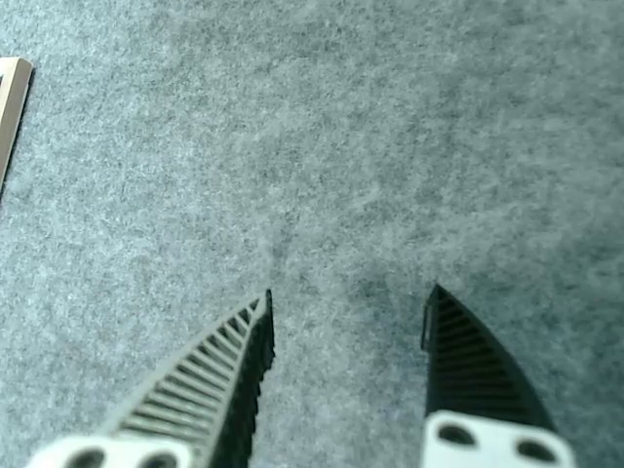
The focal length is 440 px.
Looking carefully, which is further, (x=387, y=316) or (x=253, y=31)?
(x=253, y=31)

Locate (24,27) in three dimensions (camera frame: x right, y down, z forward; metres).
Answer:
(-0.167, -0.121, 0.255)

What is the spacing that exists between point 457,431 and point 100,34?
0.813ft

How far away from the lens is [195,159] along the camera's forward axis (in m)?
0.19

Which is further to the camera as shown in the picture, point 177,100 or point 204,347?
point 177,100

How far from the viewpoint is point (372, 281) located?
149 millimetres

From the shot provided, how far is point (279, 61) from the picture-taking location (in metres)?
0.18

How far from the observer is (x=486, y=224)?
137 mm

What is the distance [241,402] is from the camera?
88 millimetres

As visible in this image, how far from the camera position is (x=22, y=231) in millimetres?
230

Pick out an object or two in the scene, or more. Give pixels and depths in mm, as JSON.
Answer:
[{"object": "tray", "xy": [13, 98], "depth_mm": 238}]

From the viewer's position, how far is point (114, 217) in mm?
204

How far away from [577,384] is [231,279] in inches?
4.67

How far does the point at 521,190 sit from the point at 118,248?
0.545 ft

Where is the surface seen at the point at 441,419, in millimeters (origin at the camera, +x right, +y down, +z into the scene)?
(21, 29, 70)

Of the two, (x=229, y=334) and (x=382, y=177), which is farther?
(x=382, y=177)

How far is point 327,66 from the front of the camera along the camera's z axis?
0.17 metres

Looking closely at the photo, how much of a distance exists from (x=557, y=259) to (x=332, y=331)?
73 millimetres
